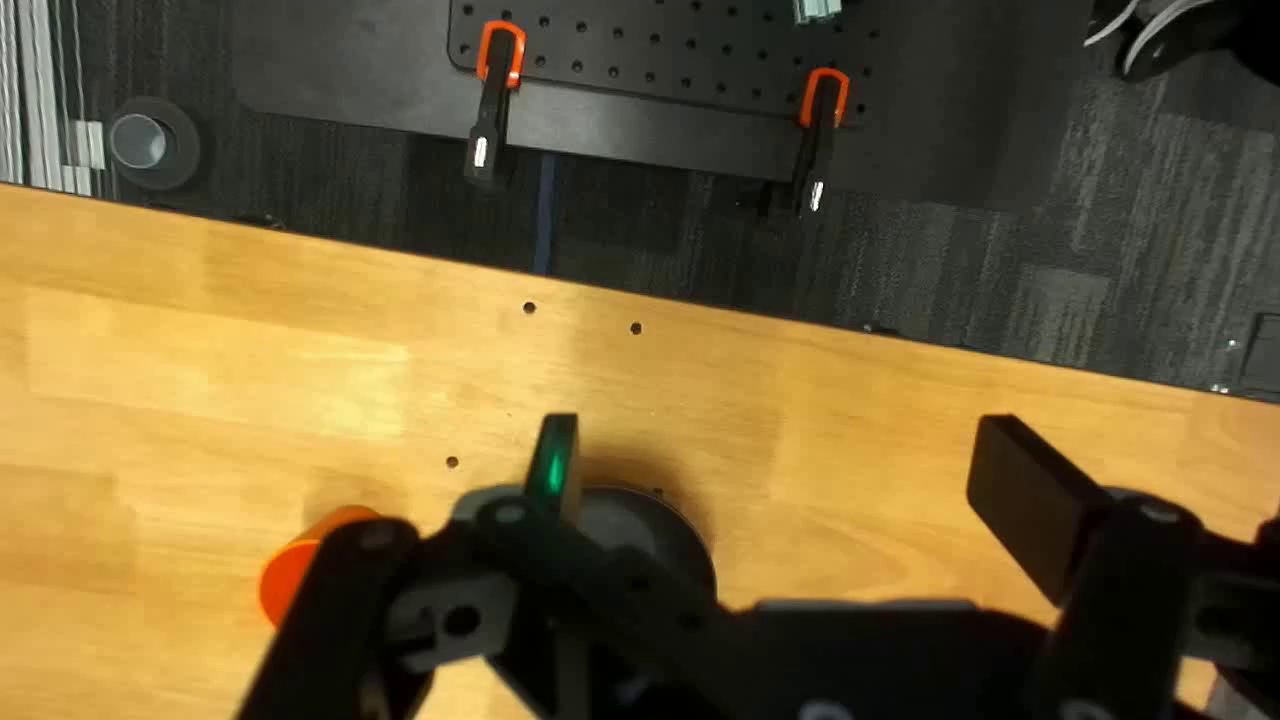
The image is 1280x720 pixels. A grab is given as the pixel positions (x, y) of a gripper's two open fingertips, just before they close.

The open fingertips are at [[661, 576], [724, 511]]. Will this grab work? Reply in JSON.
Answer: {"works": true}

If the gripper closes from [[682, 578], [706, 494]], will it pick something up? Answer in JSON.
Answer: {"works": true}

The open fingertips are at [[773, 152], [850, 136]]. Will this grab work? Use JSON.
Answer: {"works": true}

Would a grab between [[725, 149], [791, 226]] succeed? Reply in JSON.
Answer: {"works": false, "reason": "slips"}

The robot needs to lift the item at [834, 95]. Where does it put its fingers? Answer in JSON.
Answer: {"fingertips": [[786, 140], [840, 152]]}

